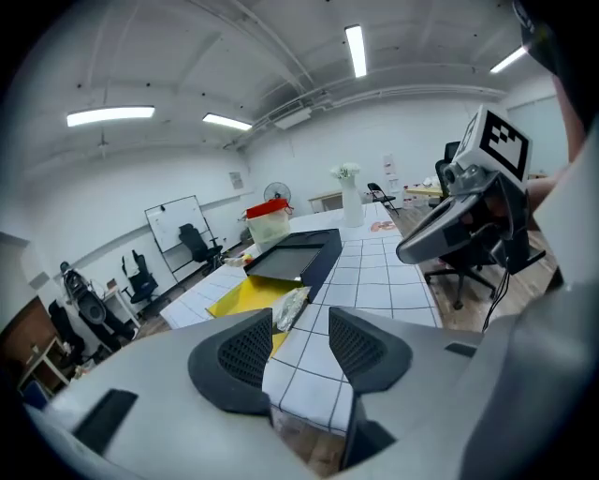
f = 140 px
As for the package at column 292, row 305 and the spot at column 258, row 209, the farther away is the spot at column 258, row 209.
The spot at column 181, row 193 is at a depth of 2.6 m.
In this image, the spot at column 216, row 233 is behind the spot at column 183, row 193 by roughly 0.7 m.
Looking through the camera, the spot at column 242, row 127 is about 2.6 m away.
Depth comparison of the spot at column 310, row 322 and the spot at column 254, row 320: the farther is the spot at column 310, row 322.
